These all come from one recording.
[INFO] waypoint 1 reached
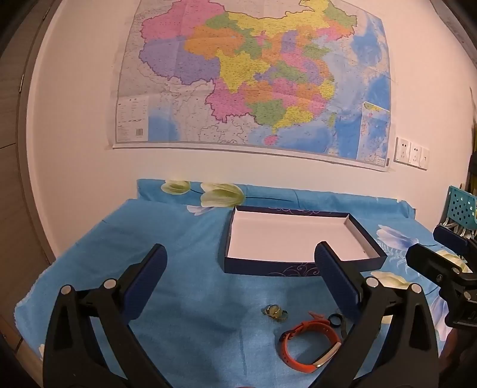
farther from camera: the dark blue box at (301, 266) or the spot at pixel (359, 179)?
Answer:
spot at pixel (359, 179)
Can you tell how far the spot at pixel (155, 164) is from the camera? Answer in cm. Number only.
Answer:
50.6
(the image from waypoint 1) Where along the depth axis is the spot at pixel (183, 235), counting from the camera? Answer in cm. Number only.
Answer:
33.4
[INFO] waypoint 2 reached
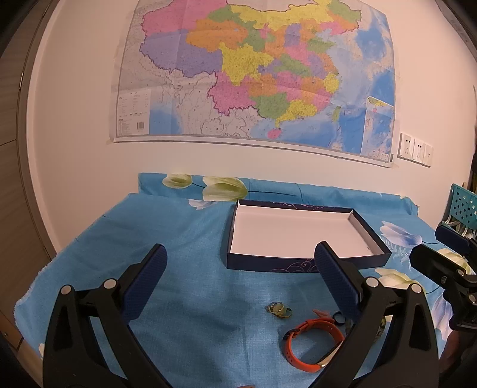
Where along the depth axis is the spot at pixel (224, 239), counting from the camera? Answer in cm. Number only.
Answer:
31.9
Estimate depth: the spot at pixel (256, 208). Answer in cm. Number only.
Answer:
41.1
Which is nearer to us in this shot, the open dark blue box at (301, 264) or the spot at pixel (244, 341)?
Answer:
spot at pixel (244, 341)
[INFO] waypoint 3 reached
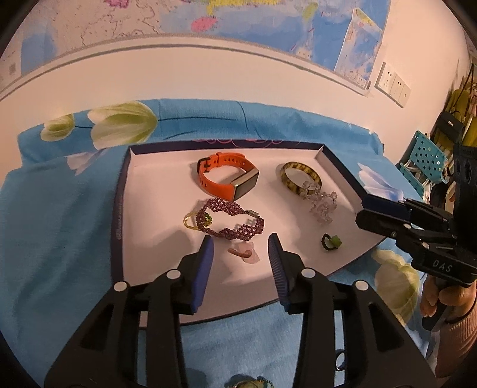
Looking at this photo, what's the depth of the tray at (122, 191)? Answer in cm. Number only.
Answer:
14.8
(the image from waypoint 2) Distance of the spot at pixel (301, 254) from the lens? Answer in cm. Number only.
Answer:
29.0
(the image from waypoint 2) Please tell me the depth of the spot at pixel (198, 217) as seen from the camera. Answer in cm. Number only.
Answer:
37.8
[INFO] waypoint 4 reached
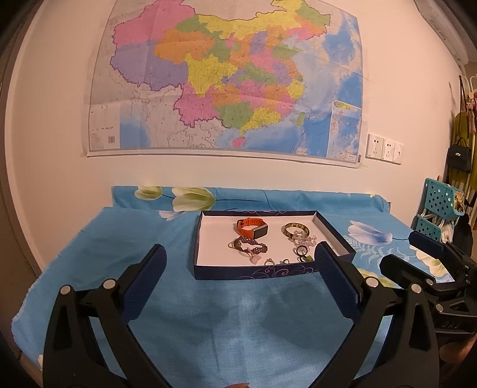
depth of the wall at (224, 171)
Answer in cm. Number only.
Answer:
51.2
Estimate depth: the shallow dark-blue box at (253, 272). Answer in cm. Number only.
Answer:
26.5
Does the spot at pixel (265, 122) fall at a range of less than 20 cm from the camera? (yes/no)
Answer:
No.
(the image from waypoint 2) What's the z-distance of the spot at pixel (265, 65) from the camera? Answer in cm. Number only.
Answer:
39.0
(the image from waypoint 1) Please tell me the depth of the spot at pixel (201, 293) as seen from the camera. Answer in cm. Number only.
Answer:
21.5
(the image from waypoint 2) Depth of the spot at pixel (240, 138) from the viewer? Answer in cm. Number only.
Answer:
47.1
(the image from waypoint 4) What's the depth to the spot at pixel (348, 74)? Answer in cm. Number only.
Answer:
43.1
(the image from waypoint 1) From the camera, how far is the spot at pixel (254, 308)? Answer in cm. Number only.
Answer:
19.9
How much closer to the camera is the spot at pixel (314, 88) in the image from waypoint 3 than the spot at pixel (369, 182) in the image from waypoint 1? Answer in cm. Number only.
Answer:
18.4
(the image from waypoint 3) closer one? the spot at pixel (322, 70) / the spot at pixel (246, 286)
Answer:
spot at pixel (246, 286)
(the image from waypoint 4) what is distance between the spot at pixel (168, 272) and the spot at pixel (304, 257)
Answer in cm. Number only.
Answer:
24.8
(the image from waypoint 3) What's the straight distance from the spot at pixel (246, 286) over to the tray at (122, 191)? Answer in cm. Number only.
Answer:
14.0
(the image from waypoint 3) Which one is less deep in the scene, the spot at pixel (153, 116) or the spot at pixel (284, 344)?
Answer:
spot at pixel (284, 344)
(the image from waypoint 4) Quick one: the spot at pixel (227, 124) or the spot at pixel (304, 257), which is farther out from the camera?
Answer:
spot at pixel (227, 124)
